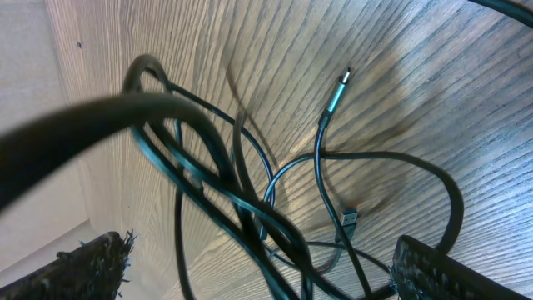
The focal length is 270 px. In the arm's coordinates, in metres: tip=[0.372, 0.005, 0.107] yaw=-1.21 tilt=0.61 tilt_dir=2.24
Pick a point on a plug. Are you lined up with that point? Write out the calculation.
Plug: at (348, 220)
Where the gripper would land if it went straight down: (365, 117)
Error right in the image ~ 0.006 m, ignoring height (the point only appears left of the landing spot because of the viewpoint)
Error up in the image ~ -0.095 m
Image right, in the arm's axes = (cos(yaw), sin(yaw)) = (cos(-1.21), sin(-1.21)) = (0.353, -0.936)
Image up, in the arm's axes = (-sin(yaw), cos(yaw)) = (0.936, 0.353)
Move = error right * image right + error up * image up = 0.006 * (0.353, -0.936) + (-0.095) * (0.936, 0.353) = (-0.087, -0.039) m
Goal = tip + move = (0.372, 0.005) + (-0.087, -0.039) = (0.285, -0.034) m
Distance to move = sqrt((-0.087)**2 + (-0.039)**2) = 0.095 m
Lined up (within 0.02 m)? 0.095 >= 0.02, so no
